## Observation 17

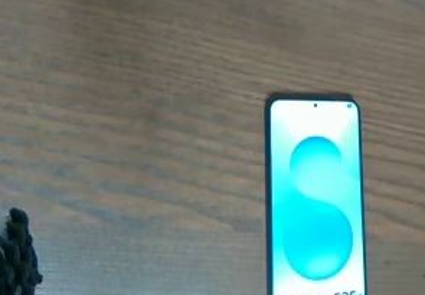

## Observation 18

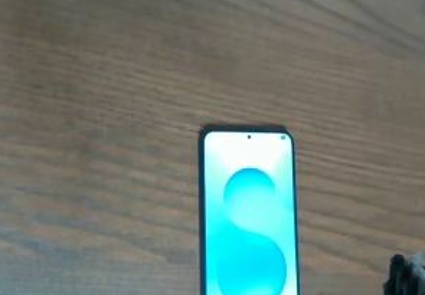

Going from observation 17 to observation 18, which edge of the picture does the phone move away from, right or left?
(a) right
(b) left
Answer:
a
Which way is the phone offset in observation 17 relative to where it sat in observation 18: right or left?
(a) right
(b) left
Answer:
a
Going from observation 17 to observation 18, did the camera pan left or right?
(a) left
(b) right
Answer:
b
